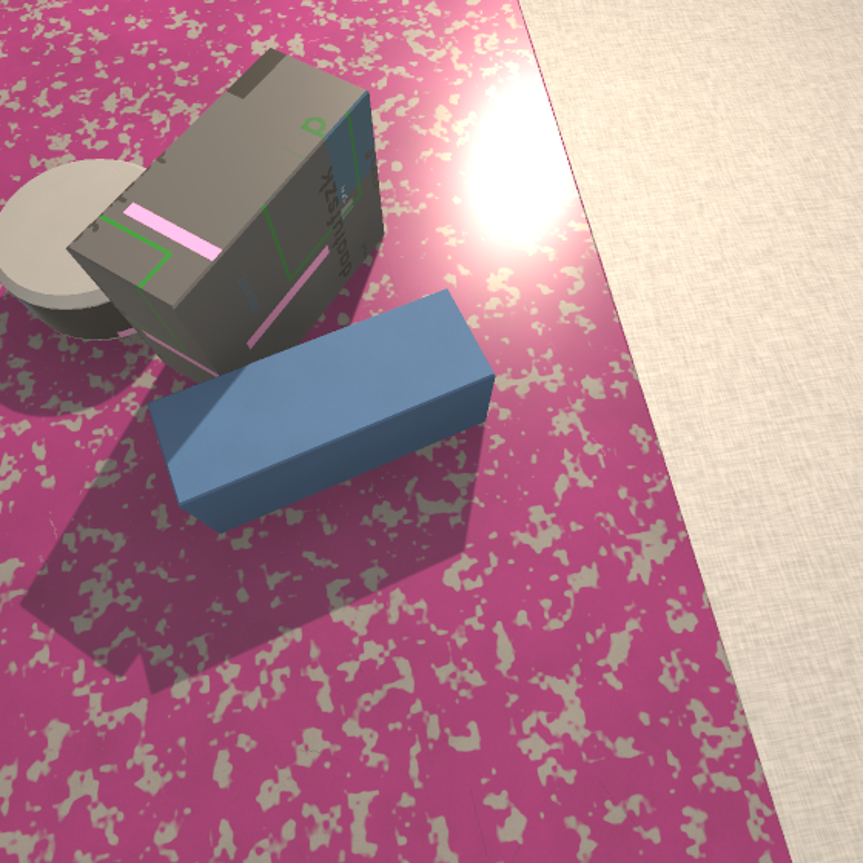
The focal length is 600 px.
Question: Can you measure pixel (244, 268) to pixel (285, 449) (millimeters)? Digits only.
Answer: 68

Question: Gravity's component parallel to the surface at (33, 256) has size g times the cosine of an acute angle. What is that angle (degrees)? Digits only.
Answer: 90

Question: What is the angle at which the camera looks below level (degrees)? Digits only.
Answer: 68

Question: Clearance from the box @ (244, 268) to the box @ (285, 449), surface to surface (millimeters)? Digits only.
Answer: 6

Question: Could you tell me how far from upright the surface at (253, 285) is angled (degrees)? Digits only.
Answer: 0

